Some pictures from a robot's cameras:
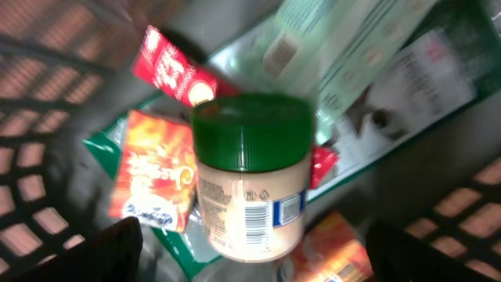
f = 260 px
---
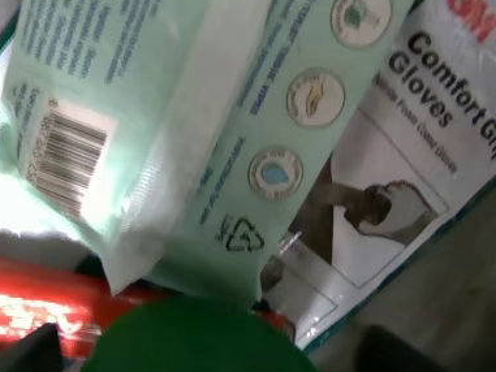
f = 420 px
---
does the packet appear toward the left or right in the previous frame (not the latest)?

left

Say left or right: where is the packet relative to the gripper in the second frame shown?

left

